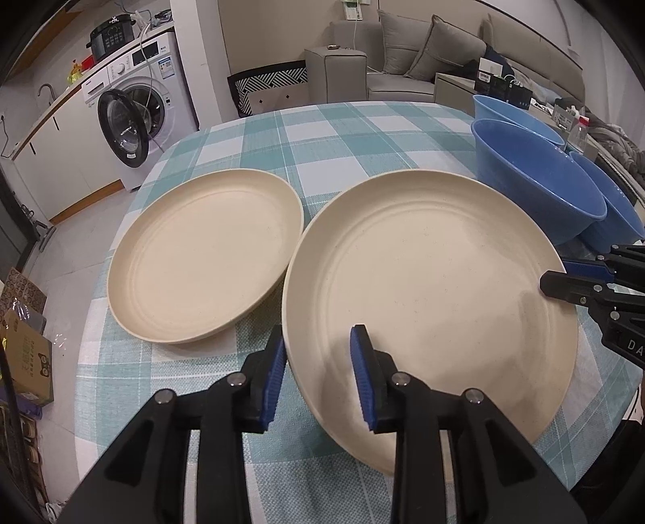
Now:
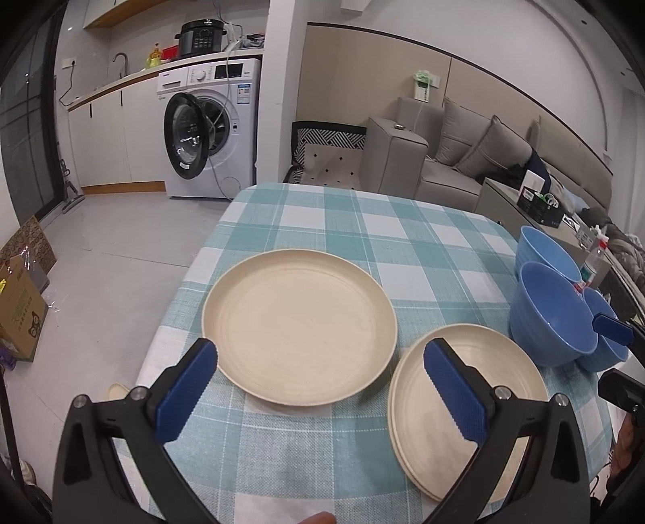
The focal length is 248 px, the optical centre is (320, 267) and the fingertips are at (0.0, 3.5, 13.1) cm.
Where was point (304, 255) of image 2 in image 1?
[206, 181]
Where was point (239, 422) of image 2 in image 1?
[148, 375]
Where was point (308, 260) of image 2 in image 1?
[212, 184]
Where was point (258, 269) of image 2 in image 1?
[164, 212]
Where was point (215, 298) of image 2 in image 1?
[123, 254]
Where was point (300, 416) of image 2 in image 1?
[205, 354]
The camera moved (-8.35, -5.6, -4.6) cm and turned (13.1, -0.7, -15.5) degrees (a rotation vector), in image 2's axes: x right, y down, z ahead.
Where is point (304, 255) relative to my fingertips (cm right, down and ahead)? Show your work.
In image 1: (206, 181)
Lens distortion: too large to triangulate
Depth by eye ≈ 31.7 cm
Right of the camera = (x − centre x) × depth ÷ focal length = (304 − 320) × 31.7 ÷ 248 = -2.0 cm
Down from the camera = (y − centre y) × depth ÷ focal length = (255 − 267) × 31.7 ÷ 248 = -1.5 cm
From the fingertips = (right, down, depth) − fingertips = (-2.0, -1.5, 31.7) − (0.0, 3.5, 13.1) = (-2.0, -5.0, 18.6) cm
Between the fingers? no
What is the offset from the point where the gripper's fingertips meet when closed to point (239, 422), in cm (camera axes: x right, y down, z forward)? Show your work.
In image 1: (148, 375)
Lens distortion: too large to triangulate
Depth by eye ≈ 17.3 cm
Right of the camera ≈ -6.9 cm
Down from the camera ≈ 13.2 cm
From the fingertips = (right, down, depth) − fingertips = (-6.9, 13.2, 17.3) − (0.0, 3.5, 13.1) = (-6.9, 9.7, 4.2) cm
Between the fingers? no
